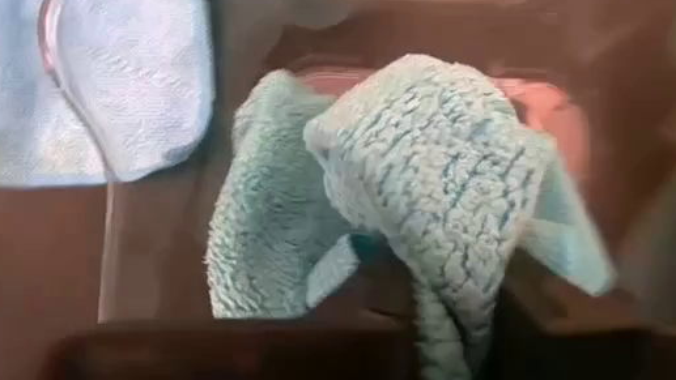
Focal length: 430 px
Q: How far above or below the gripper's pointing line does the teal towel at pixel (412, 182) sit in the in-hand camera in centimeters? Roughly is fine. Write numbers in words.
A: two centimetres up
